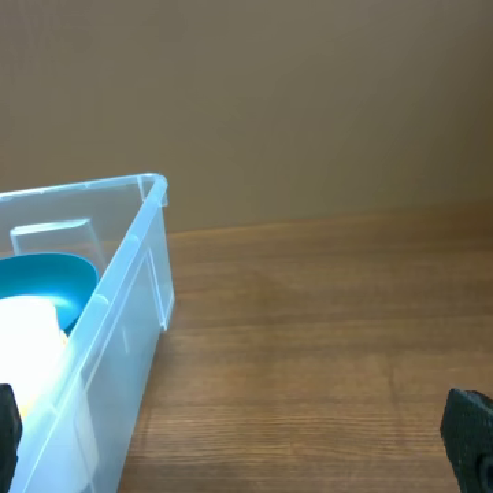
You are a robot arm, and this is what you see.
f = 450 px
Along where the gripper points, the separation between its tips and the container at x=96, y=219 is 37 cm.
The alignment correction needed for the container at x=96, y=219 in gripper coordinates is 16 cm left and 10 cm down.
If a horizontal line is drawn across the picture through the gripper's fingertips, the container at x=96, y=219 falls above it.
